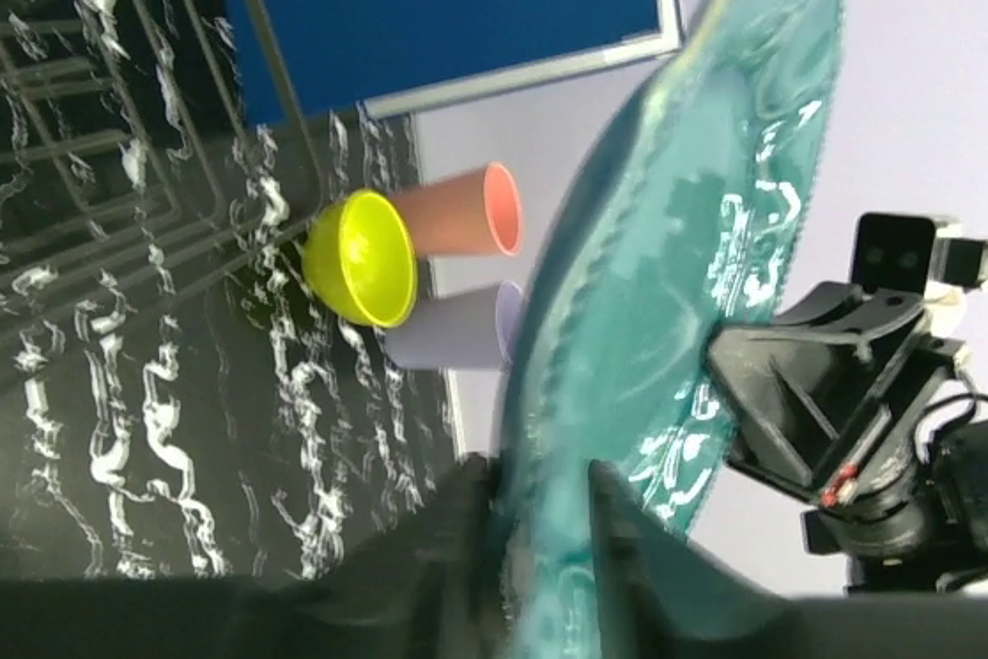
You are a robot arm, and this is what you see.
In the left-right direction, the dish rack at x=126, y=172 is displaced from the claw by 258 mm to the left.
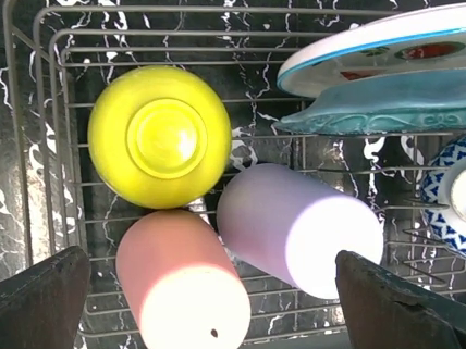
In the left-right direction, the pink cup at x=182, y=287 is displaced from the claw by 18 mm to the left.
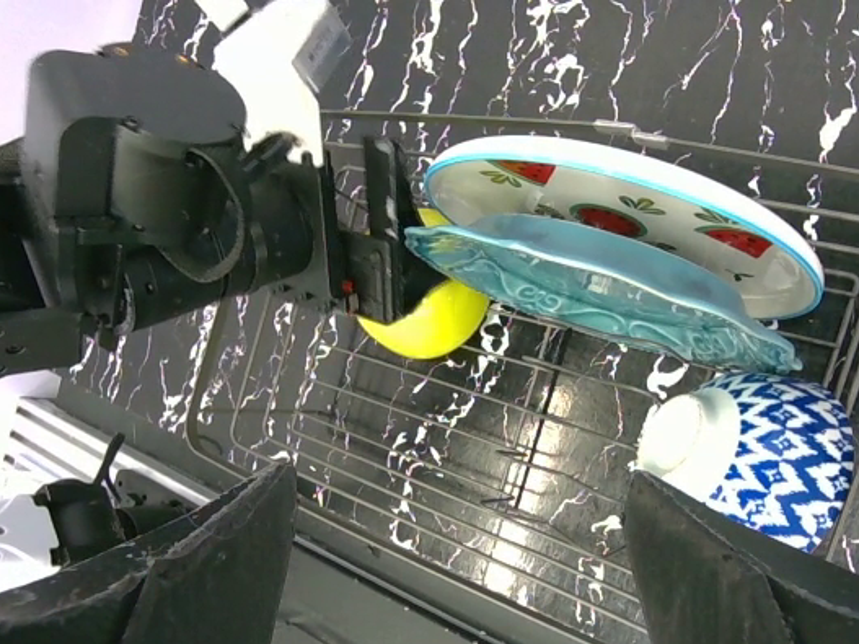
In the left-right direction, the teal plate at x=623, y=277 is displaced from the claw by 61 mm to the right.
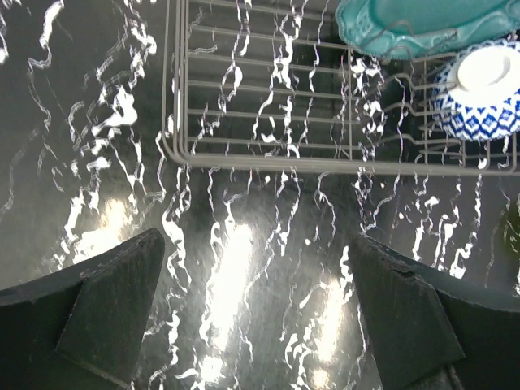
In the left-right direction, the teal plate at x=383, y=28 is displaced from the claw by 139 mm to the right.
